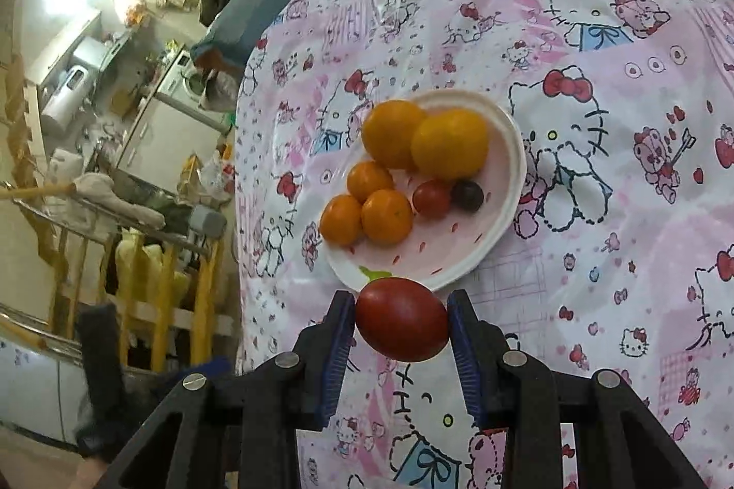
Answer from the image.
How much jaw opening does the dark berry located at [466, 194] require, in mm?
approximately 25 mm
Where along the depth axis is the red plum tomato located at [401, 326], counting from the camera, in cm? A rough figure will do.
approximately 11 cm
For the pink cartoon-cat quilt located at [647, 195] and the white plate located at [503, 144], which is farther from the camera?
the white plate
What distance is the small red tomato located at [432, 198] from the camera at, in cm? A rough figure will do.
approximately 24 cm
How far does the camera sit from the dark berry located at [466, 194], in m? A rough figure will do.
approximately 0.24 m
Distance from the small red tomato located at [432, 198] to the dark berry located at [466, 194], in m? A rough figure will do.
approximately 0.03 m
